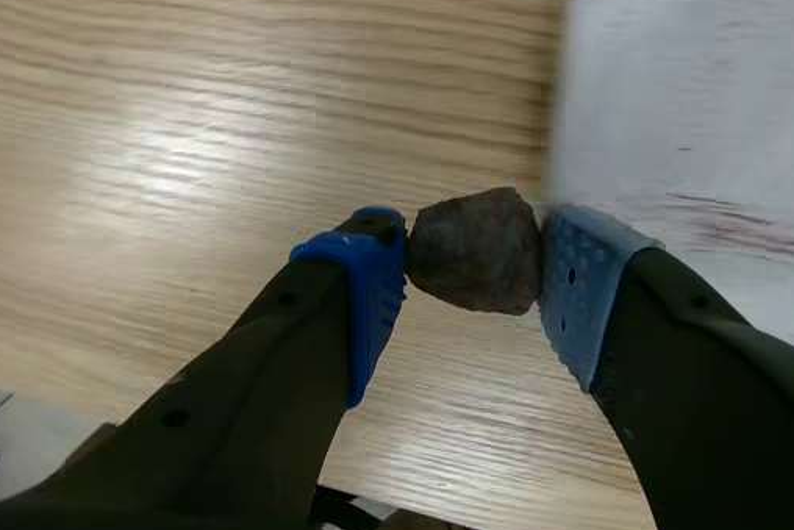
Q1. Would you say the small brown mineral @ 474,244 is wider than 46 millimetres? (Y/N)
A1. N

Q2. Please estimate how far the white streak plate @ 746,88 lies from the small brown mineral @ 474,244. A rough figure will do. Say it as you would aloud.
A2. fifty-seven millimetres

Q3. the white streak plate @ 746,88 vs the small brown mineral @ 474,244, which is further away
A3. the small brown mineral

